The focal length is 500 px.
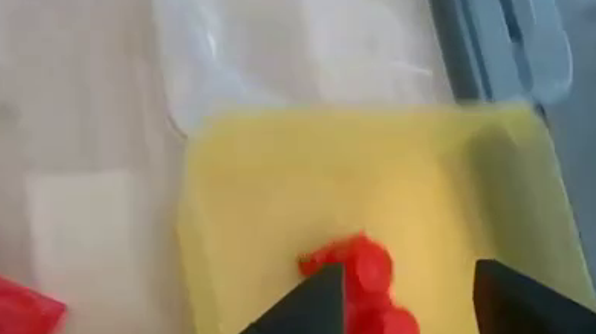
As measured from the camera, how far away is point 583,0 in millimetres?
2040

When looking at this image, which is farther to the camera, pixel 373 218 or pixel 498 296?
pixel 373 218

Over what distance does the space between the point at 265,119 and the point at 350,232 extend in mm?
90

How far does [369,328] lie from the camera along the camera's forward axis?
21.7cm

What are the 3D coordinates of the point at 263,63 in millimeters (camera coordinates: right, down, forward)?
(-17, -53, 268)

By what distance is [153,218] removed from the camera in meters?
0.22

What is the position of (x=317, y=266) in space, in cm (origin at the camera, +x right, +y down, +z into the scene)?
(1.0, 4.8, 23.6)

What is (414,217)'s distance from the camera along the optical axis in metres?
0.28

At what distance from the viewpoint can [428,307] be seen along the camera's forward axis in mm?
264

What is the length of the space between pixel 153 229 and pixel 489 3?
231 mm

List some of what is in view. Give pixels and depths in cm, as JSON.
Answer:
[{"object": "small red block", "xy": [362, 321], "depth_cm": 22.0}]

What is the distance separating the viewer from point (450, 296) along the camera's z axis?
272 millimetres

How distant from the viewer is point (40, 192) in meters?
0.21

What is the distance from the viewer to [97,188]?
21.7cm

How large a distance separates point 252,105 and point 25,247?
0.12 meters

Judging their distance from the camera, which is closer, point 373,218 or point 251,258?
point 251,258

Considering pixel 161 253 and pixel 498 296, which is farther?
pixel 161 253

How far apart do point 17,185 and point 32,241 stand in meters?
0.02
